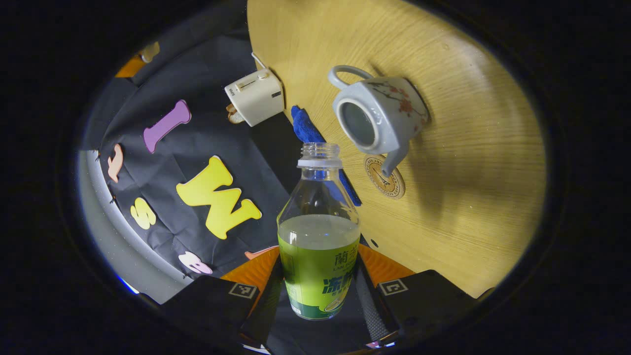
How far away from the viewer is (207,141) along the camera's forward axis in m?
0.496

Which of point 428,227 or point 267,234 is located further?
point 267,234

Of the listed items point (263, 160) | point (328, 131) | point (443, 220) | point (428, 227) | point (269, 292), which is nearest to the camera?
point (269, 292)

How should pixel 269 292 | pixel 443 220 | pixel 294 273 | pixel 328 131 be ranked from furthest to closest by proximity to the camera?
pixel 328 131
pixel 443 220
pixel 294 273
pixel 269 292

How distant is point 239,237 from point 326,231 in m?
0.668

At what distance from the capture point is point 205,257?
22.93 inches

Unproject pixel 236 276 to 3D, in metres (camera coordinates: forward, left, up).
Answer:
(0.074, 0.052, -0.073)

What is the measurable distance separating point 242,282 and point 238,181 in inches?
21.84

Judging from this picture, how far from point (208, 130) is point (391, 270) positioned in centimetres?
68.4

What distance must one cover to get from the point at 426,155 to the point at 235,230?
71.2cm

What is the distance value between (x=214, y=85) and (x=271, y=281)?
2.468 feet

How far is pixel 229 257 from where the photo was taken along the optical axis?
24.10 inches

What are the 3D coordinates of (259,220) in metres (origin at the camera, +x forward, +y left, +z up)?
(0.598, 0.231, -0.191)

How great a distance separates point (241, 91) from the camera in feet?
1.177

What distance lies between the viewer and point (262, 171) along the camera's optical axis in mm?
570

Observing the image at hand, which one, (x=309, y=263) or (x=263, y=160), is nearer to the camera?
(x=309, y=263)

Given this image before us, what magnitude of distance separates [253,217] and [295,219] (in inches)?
22.40

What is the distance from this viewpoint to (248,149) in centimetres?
54.7

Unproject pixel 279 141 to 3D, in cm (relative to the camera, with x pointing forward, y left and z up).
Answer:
(57.2, 13.8, 16.5)

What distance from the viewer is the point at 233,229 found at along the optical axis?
1.916 feet

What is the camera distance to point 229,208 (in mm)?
565

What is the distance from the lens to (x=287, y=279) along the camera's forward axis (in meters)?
0.101

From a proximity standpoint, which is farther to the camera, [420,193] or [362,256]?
[420,193]
